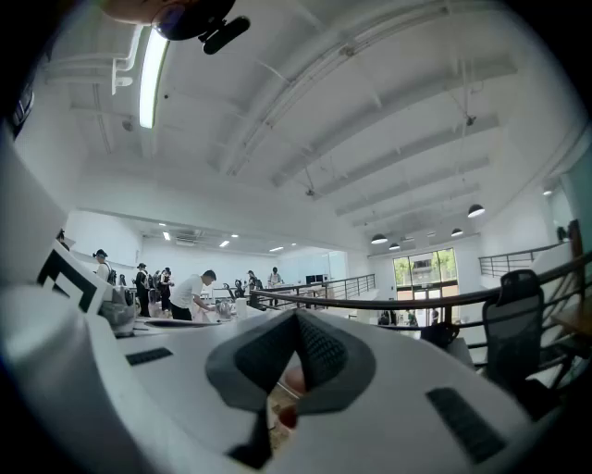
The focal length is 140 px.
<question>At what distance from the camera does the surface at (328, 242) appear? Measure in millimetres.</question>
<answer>Roughly 4761 millimetres from the viewpoint.</answer>
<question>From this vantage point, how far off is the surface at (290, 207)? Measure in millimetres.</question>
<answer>The depth is 3882 millimetres.</answer>
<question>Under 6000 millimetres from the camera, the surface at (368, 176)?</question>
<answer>Yes.</answer>
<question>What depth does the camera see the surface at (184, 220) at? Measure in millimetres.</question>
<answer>I'd say 2060 millimetres.</answer>
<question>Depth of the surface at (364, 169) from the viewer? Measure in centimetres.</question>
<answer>Approximately 322 centimetres.</answer>
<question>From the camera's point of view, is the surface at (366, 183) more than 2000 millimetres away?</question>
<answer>Yes.</answer>
